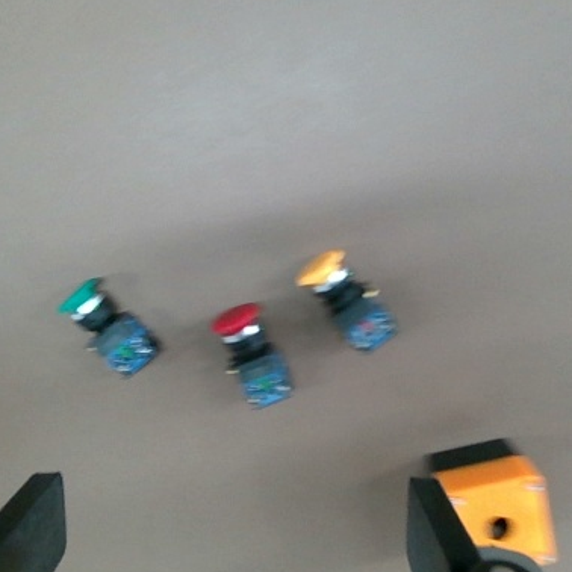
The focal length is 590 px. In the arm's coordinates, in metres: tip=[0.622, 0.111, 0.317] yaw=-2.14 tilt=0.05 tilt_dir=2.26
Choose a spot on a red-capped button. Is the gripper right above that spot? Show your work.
Red-capped button: pixel (241, 315)
Going straight down, the gripper lands at: (269, 288)
Offset right in the picture ≈ -0.022 m
Offset up in the picture ≈ -0.018 m
Picture right, in the arm's axes = (cos(yaw), sin(yaw)) = (cos(-2.14), sin(-2.14)) = (-0.539, -0.842)
Picture up, in the arm's axes = (-sin(yaw), cos(yaw)) = (0.842, -0.539)
Move = offset right · picture right + offset up · picture up = -0.022 · (-0.539, -0.842) + (-0.018) · (0.842, -0.539) = (-0.003, 0.028) m
New position = tip + move = (0.622, 0.111) + (-0.003, 0.028) = (0.619, 0.139) m
Length of the move = √((-0.003)² + 0.028²) = 0.028 m
Lined up (within 0.02 m)? 0.028 ≥ 0.02, so no
